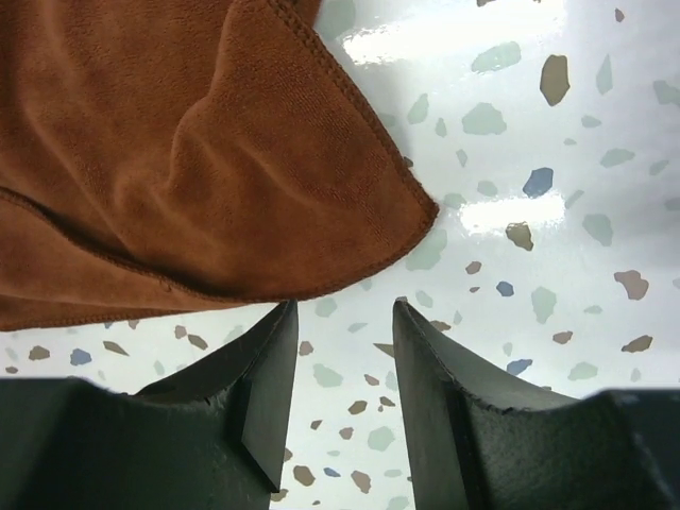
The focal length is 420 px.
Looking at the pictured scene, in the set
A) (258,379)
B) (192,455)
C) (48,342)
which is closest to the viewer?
(192,455)

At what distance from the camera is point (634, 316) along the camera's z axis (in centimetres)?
21.4

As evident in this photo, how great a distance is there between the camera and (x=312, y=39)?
17.5 cm

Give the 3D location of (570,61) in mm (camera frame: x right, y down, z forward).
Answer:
(96, -87, 179)

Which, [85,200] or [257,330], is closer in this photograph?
[257,330]

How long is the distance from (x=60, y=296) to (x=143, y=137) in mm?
116

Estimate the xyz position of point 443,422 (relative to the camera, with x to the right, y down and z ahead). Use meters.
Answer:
(0.017, 0.028, 0.073)

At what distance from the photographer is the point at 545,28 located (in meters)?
0.18

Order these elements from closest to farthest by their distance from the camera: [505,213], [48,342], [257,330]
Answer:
[257,330]
[505,213]
[48,342]

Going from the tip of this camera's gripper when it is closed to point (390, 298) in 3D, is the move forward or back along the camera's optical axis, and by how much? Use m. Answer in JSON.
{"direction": "forward", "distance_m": 0.083}

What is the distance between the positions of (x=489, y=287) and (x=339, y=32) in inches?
5.73

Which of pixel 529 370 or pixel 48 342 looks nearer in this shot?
pixel 529 370

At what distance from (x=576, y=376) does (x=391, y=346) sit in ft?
0.34

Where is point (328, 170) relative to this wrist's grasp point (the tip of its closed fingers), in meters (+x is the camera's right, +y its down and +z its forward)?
(-0.008, -0.061, 0.051)

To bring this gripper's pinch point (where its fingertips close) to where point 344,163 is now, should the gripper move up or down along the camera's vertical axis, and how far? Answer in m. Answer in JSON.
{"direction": "up", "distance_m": 0.064}

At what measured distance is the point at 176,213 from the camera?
216 millimetres

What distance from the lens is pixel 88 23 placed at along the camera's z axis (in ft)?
0.65

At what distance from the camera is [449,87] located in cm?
19.0

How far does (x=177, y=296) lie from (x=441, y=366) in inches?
7.24

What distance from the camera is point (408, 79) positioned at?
192 millimetres

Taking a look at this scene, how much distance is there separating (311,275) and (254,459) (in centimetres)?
14.8

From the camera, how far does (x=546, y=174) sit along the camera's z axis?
19.7 centimetres

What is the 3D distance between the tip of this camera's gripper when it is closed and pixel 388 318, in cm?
9.2

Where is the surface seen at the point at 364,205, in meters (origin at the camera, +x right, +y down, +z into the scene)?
(0.008, -0.027, 0.206)

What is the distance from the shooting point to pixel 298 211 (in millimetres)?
213

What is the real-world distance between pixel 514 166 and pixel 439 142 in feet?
0.12

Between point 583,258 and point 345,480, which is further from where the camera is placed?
point 345,480
